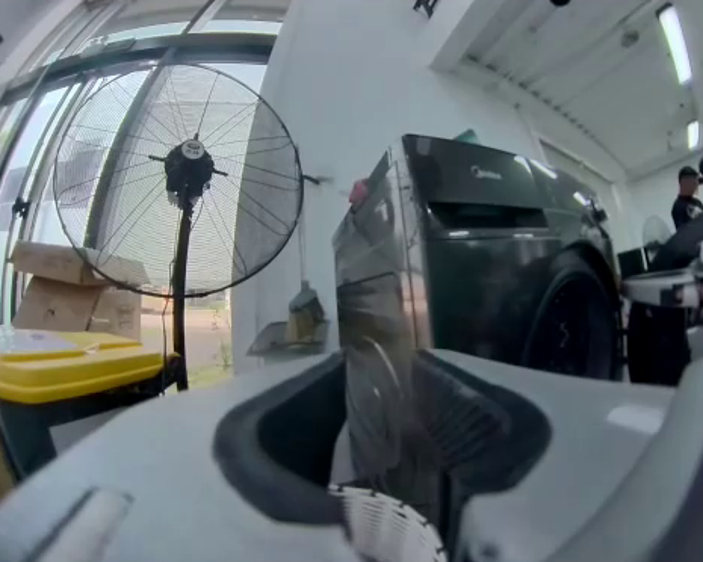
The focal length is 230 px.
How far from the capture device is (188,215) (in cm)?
63.0

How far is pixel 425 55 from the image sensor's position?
4.090 ft

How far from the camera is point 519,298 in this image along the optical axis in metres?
0.234

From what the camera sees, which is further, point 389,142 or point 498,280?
point 389,142

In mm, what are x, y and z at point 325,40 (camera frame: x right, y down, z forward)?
(-221, -1644, 1045)

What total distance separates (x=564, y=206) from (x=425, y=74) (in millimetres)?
1752

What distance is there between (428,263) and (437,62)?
6.722 ft

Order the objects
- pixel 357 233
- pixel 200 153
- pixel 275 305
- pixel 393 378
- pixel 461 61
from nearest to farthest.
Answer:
pixel 393 378
pixel 357 233
pixel 200 153
pixel 275 305
pixel 461 61

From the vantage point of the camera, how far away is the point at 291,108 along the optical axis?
0.961 metres

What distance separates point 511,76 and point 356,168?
219.0 centimetres

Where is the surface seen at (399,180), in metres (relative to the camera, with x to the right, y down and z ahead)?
(0.055, -0.115, 0.240)

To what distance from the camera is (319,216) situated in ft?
3.168

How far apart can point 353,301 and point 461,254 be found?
0.298 m

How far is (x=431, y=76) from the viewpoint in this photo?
125.4cm

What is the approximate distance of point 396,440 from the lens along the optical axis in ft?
1.054

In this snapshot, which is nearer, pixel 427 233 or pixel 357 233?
pixel 427 233

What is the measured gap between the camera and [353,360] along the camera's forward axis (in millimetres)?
509

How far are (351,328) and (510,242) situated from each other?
1.210ft

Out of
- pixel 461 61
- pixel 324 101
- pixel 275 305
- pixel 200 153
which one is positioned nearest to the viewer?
pixel 200 153

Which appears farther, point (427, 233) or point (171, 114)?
point (171, 114)

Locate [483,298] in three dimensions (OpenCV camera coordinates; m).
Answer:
(0.140, 0.022, 0.224)

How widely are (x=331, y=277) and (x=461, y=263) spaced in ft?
2.513

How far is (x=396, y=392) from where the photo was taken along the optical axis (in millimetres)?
305
